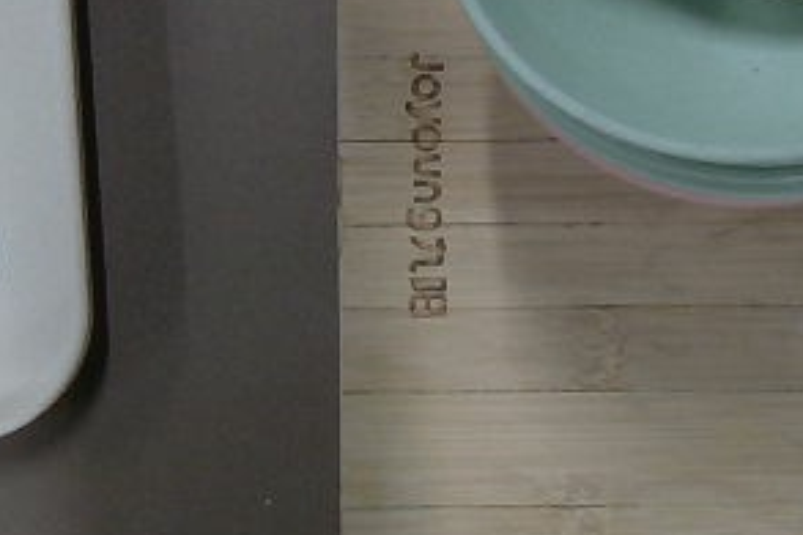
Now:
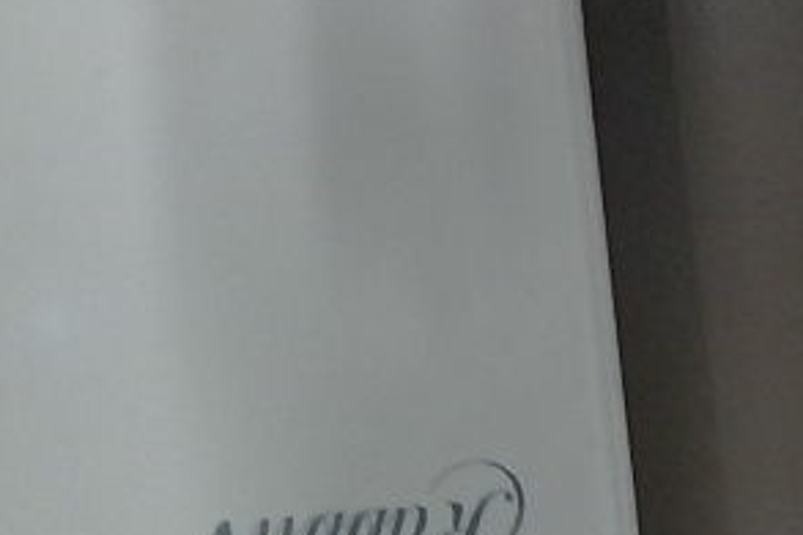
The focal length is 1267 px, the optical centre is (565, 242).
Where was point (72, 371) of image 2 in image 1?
out of view
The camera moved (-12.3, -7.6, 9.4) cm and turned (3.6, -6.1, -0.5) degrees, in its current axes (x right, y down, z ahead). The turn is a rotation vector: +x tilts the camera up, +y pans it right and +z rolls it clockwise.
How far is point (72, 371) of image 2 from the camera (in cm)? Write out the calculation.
Same point in image 1: out of view, so can't triangulate
Depth by eye ≈ 30.0 cm
